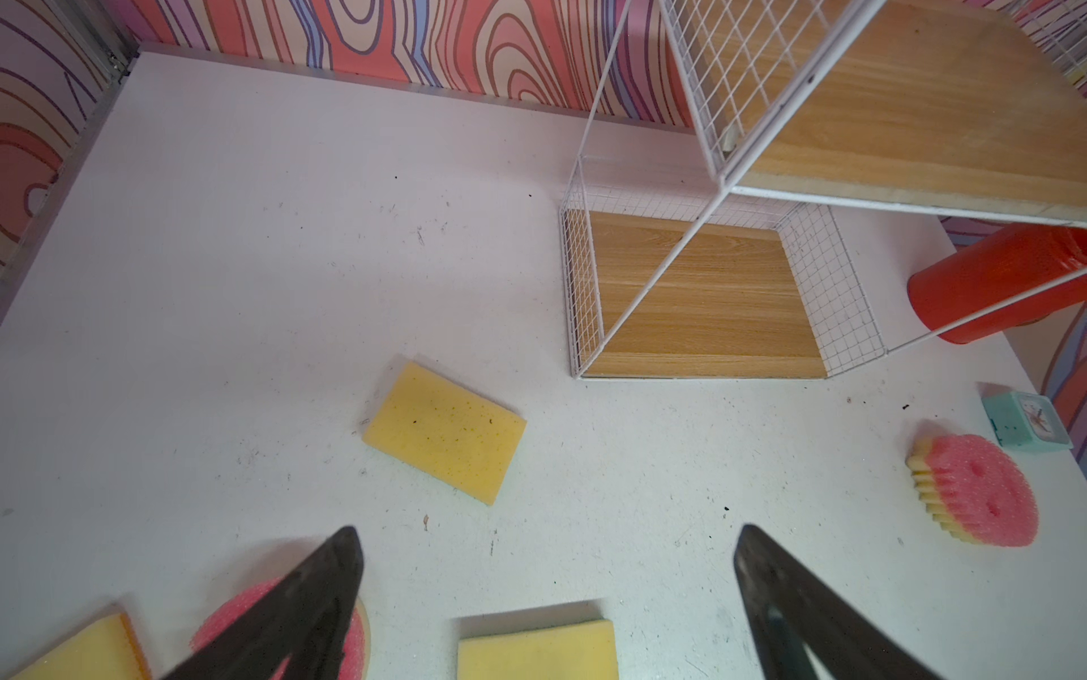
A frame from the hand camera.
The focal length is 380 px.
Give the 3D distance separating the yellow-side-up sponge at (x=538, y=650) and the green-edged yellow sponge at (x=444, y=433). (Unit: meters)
It's about 0.159 m.
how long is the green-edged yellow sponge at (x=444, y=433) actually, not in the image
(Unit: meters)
It's about 0.132 m long.
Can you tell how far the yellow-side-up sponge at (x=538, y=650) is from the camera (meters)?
About 0.267 m from the camera.
